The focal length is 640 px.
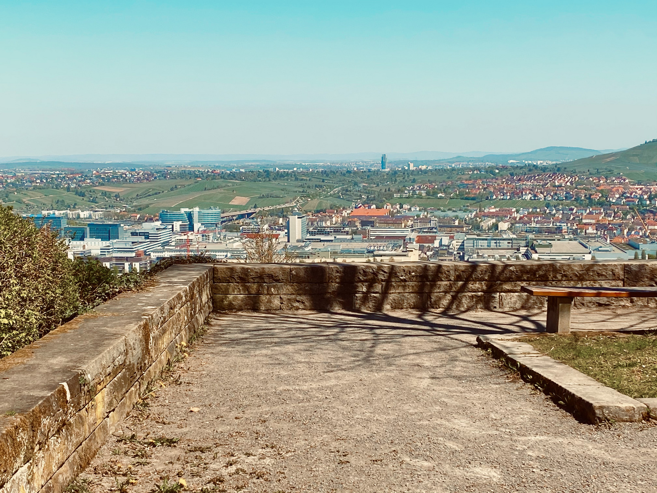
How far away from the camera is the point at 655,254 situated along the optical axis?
9.84 m

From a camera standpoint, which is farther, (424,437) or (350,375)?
(350,375)

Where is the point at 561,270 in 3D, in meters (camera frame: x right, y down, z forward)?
(3.09, 0.31, 8.49)

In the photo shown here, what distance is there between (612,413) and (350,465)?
1.80 metres

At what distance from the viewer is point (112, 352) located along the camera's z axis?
152 inches

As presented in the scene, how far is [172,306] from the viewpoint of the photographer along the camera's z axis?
5.73 meters

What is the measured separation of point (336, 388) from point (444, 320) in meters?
3.15

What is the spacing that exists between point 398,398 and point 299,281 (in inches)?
147

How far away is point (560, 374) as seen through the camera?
4.90m

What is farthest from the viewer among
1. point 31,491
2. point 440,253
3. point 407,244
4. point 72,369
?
point 407,244

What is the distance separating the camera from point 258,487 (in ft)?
10.5

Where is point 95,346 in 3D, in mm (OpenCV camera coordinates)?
(-1401, 599, 3848)

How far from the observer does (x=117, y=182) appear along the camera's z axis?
7100cm

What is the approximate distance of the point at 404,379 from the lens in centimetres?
527

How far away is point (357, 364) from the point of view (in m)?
5.77

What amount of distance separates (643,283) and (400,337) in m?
3.87

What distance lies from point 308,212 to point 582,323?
38.4 metres

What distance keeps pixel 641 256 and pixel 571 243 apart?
4260mm

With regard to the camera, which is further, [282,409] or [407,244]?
[407,244]

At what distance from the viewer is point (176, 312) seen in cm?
592

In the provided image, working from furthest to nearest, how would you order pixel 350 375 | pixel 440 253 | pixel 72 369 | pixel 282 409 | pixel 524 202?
1. pixel 524 202
2. pixel 440 253
3. pixel 350 375
4. pixel 282 409
5. pixel 72 369

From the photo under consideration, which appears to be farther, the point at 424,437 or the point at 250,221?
the point at 250,221

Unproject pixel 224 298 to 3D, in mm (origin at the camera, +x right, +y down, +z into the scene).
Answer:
(-1336, 664, 8211)
